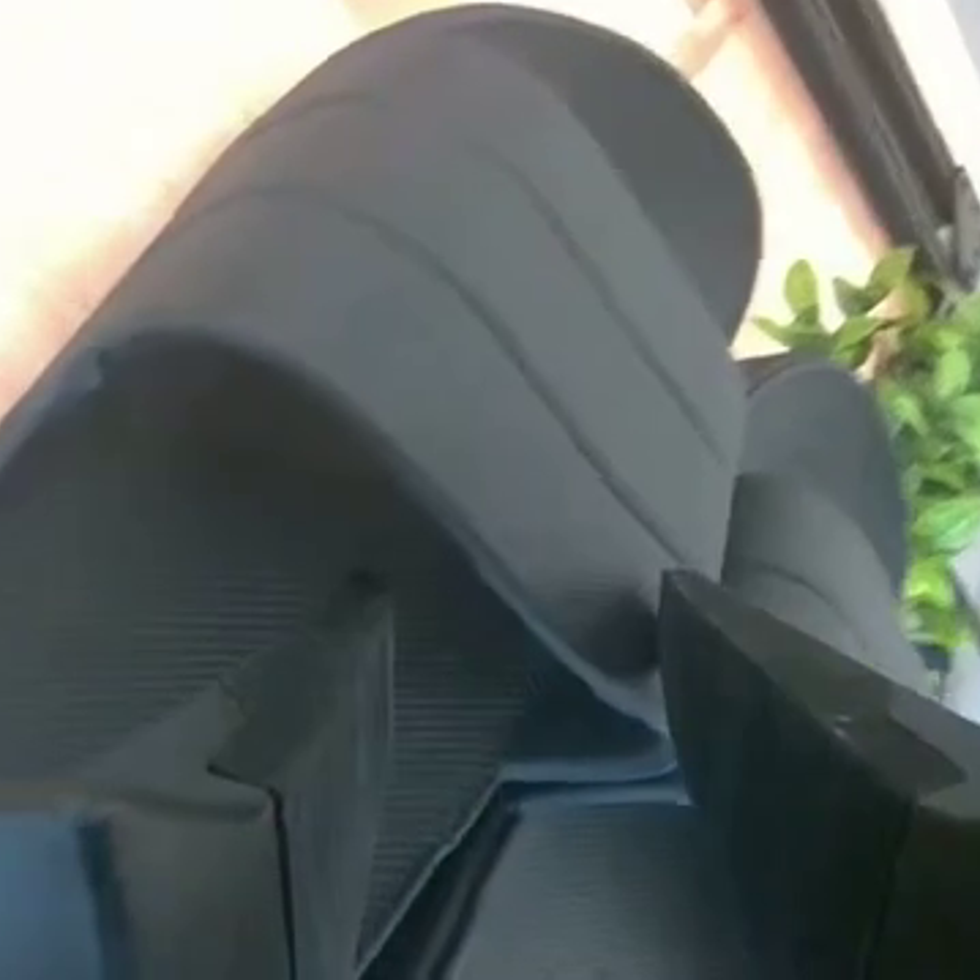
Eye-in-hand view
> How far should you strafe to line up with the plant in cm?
17.3 centimetres right.
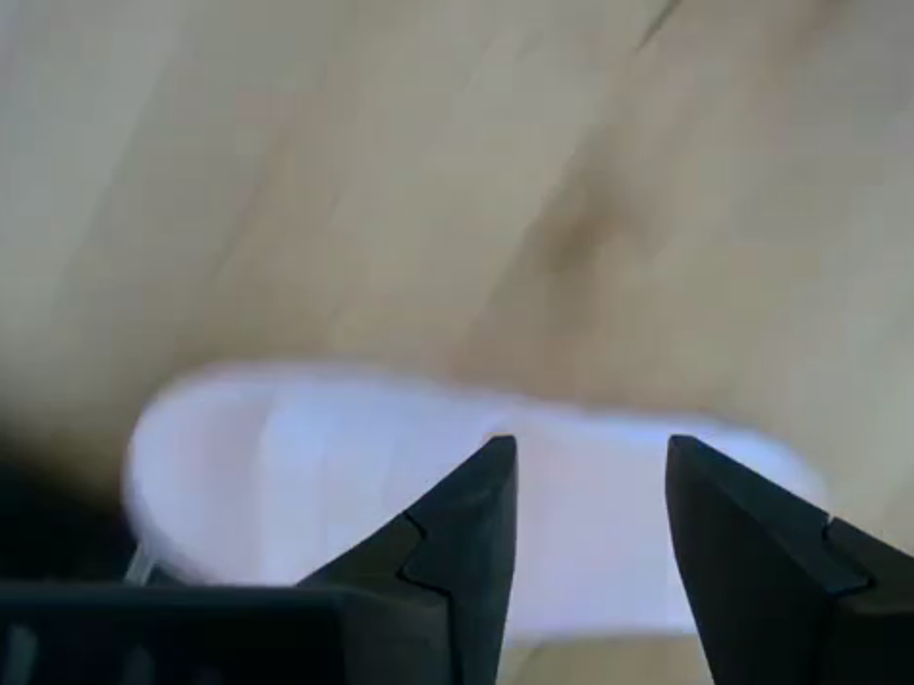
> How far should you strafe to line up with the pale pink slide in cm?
9.9 centimetres left.
